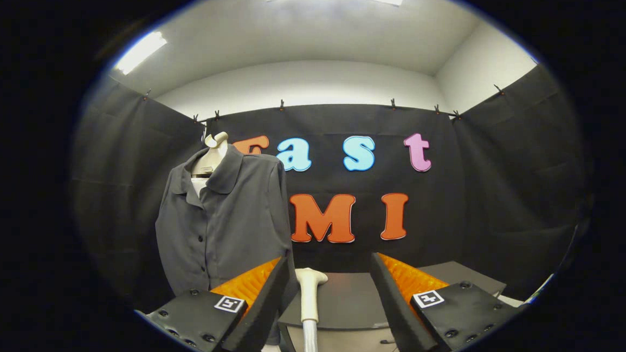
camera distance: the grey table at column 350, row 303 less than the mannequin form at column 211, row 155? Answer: yes
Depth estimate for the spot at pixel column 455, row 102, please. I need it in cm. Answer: approximately 143cm
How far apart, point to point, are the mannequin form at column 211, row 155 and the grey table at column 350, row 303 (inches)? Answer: approximately 25in
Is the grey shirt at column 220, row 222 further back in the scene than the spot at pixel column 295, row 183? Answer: no
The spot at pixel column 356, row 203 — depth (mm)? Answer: approximately 1128mm
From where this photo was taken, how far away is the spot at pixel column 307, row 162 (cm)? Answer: approximately 122cm
